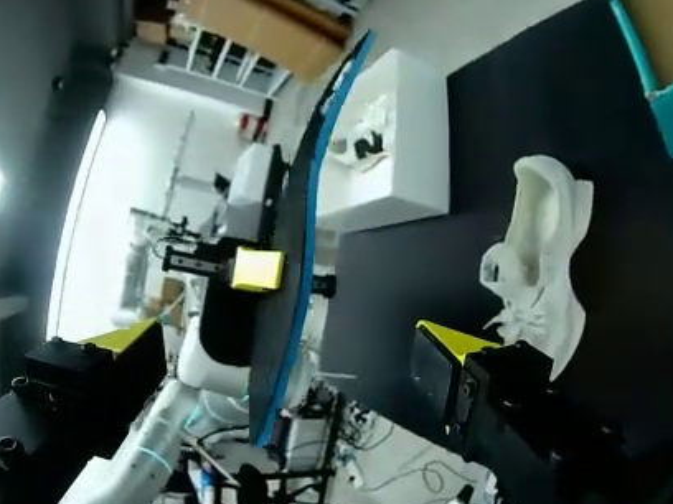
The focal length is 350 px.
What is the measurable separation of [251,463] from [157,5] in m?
5.471

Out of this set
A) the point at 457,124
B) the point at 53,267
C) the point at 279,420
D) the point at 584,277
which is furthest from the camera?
the point at 53,267

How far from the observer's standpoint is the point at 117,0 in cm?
296.8

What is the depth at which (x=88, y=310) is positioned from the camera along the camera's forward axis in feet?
12.847

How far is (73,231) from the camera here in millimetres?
3782

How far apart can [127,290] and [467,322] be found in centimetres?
144.4

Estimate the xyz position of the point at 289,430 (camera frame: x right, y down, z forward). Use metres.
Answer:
(-0.247, 1.087, 1.900)

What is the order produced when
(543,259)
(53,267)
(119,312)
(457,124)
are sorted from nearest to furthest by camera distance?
(543,259)
(457,124)
(119,312)
(53,267)

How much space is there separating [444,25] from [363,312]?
196.1 cm

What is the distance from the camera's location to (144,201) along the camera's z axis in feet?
14.219

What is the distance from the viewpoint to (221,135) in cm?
483.8

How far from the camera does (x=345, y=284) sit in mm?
882

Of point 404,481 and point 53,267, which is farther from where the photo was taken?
point 53,267

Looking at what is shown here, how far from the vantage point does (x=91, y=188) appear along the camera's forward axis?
3960 millimetres

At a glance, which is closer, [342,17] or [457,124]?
[457,124]

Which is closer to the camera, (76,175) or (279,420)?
(279,420)

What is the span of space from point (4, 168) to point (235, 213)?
329.9 centimetres

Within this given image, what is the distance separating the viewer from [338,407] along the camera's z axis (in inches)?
79.87

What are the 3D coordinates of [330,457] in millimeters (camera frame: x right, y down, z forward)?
(5, 1330, 1978)

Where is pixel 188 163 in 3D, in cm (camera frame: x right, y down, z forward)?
(-212.1, -124.9, 460.3)

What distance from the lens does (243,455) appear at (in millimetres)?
2251

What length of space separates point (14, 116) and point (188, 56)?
2590 mm

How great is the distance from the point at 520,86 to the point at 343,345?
0.674 meters
